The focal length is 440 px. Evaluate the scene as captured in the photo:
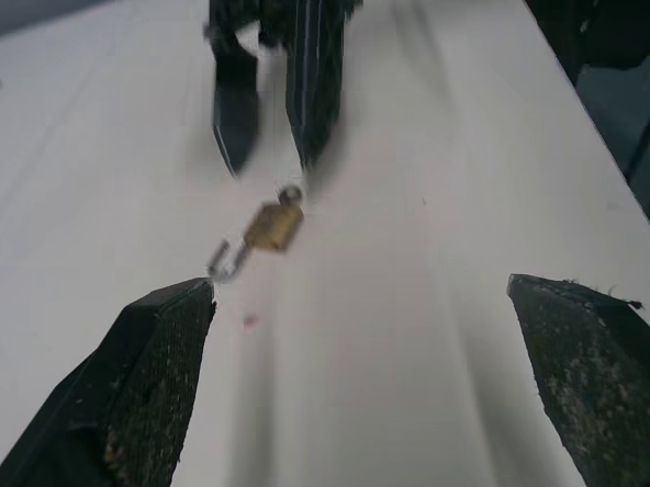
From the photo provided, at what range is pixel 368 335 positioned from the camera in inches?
6.63

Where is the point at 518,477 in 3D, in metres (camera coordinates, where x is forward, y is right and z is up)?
(0.126, 0.057, -0.070)

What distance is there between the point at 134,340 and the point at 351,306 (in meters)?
0.118

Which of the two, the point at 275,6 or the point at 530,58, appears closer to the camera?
the point at 275,6

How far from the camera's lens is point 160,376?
0.071m

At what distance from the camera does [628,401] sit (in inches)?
2.49

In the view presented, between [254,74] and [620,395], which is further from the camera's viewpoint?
[254,74]

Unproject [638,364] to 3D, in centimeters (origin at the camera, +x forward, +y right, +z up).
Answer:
(6.1, 4.5, -1.8)

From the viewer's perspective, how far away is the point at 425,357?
157 mm

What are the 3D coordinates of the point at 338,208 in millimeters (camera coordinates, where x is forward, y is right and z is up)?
(212, 7, 17)

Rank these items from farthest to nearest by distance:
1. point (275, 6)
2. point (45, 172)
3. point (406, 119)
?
point (45, 172)
point (406, 119)
point (275, 6)

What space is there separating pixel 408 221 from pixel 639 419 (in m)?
0.140

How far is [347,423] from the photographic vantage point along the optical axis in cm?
15.0

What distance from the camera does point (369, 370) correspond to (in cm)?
16.0

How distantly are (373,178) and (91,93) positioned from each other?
0.981 ft

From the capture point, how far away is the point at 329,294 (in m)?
0.185

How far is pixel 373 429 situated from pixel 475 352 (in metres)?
0.045

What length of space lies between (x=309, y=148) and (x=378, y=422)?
12.4 centimetres

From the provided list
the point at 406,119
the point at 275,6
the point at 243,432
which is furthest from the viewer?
the point at 406,119

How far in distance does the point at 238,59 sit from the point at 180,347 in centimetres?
20.4

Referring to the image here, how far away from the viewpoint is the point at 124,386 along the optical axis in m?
0.060

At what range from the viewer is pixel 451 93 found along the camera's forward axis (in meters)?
0.243

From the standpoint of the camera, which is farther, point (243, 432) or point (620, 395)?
point (243, 432)
